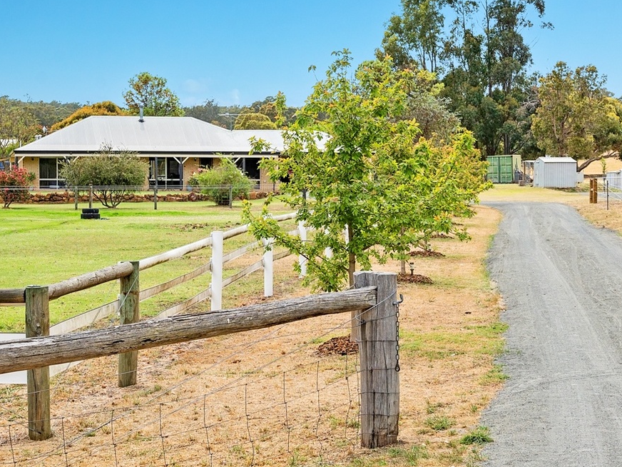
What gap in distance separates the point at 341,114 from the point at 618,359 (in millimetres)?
4027

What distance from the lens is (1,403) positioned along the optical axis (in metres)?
8.41

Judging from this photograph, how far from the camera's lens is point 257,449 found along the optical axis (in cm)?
635

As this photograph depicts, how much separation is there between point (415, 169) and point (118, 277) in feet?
13.6

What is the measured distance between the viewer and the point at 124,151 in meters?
50.8

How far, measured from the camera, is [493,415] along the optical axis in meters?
6.73

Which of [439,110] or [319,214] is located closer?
[319,214]

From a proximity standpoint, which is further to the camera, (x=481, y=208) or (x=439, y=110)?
(x=439, y=110)

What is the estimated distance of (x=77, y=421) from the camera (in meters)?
7.72

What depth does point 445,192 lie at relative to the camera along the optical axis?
1509 centimetres

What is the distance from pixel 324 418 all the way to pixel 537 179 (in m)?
54.0

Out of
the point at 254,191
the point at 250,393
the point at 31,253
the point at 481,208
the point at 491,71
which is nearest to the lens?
the point at 250,393

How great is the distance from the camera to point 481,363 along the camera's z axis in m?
8.64

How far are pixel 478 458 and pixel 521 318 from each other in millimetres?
5679

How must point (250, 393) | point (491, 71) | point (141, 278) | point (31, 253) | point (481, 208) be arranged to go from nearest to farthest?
1. point (250, 393)
2. point (141, 278)
3. point (31, 253)
4. point (481, 208)
5. point (491, 71)

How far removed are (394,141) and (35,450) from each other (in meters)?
6.38

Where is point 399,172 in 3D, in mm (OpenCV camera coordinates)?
(1082, -749, 10482)

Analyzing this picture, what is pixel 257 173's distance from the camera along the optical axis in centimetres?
5649

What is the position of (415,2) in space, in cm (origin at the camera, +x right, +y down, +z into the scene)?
(921, -2029, 7452)

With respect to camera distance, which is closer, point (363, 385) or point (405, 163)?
point (363, 385)

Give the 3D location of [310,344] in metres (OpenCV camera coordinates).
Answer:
(0.01, 1.28, 10.15)

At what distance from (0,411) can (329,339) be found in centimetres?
364

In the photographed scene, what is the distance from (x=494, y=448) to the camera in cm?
588
